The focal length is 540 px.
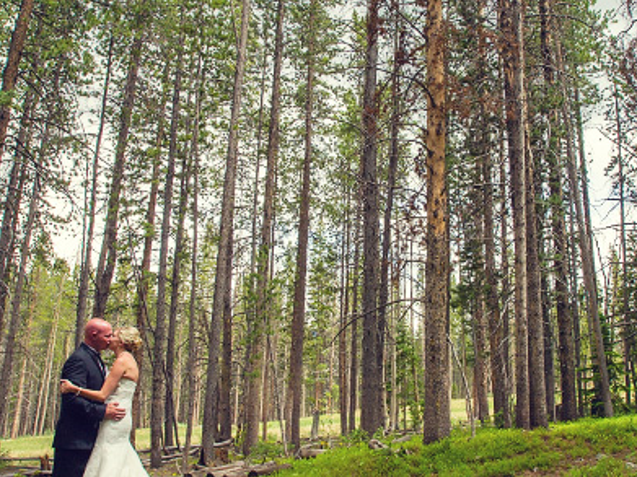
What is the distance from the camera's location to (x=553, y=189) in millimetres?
19328

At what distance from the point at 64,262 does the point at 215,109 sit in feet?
29.0

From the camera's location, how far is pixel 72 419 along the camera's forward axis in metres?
5.84

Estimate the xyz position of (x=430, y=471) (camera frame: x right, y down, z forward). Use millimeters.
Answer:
(1789, 3699, 9426)

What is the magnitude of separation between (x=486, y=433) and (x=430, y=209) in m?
4.70

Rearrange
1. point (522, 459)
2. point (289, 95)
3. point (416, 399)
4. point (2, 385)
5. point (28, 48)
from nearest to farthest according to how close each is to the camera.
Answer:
point (522, 459) < point (28, 48) < point (289, 95) < point (2, 385) < point (416, 399)

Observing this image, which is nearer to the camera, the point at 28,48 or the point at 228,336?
the point at 28,48

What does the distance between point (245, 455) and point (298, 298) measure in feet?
21.3

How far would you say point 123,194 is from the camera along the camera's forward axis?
700 inches

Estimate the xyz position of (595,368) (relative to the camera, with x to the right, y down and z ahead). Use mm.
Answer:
(8499, 3887, 17813)

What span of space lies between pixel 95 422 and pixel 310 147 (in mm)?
13302

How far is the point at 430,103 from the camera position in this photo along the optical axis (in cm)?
1017

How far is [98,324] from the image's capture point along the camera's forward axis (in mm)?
5994

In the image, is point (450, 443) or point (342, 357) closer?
point (450, 443)

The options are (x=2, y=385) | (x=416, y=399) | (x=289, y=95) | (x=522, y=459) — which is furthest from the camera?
(x=416, y=399)

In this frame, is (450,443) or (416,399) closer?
(450,443)

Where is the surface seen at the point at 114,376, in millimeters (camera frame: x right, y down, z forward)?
(-2163, 1427, 5843)

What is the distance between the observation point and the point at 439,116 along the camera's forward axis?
10.2 m

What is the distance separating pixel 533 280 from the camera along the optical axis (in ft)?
45.4

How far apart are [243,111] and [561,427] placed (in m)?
14.7

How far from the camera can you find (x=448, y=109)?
401 inches

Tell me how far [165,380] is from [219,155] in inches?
355

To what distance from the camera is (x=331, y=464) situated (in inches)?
423
